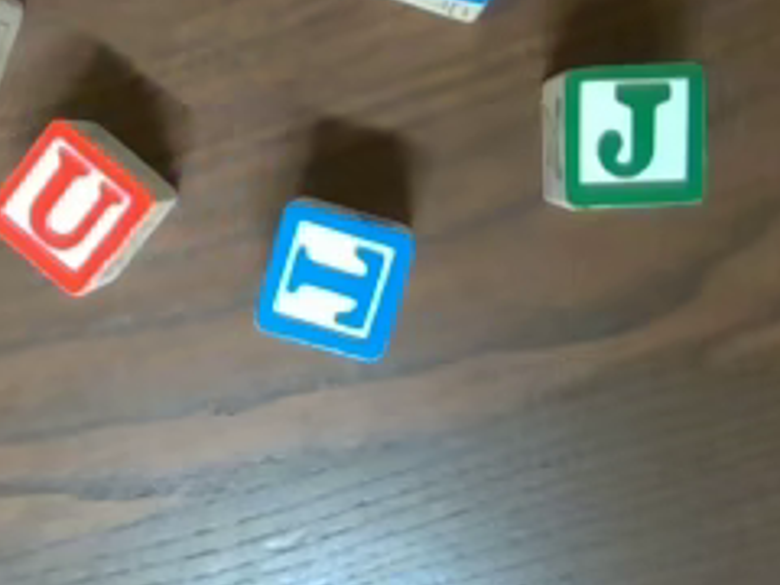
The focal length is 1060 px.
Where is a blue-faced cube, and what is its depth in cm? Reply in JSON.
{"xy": [339, 248], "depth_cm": 23.8}
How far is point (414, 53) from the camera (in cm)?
26.0
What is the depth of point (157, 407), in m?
0.28
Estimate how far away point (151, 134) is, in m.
0.27
